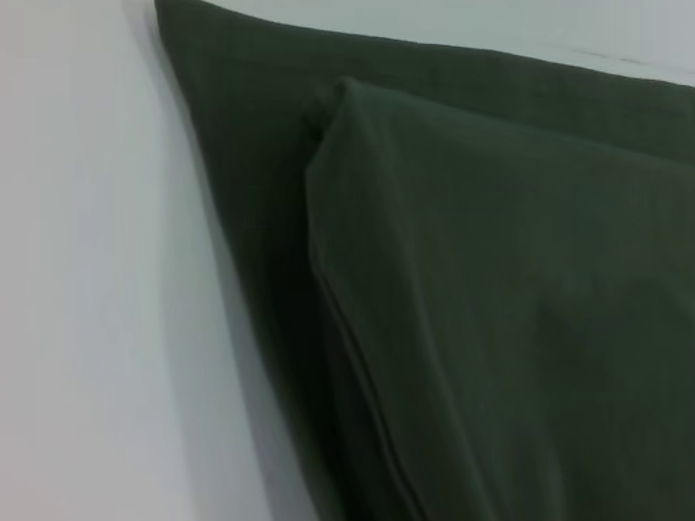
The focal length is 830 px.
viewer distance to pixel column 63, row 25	26.5 cm
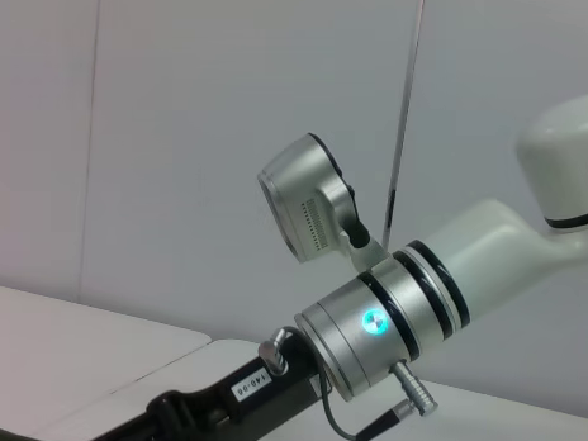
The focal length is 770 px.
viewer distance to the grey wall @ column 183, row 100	89.2 cm
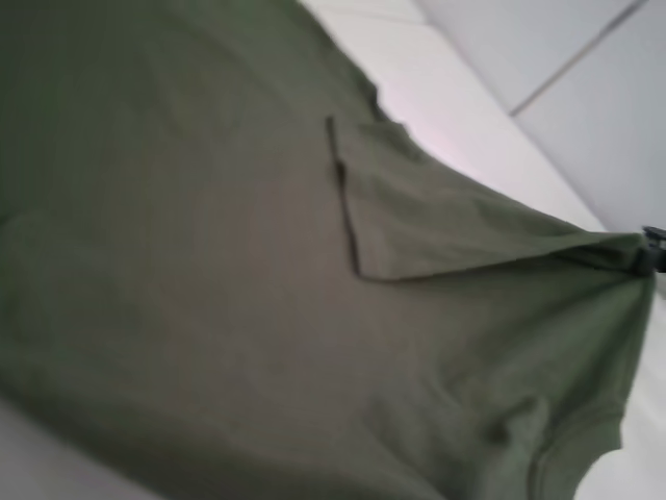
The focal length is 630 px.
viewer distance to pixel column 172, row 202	36.1 cm
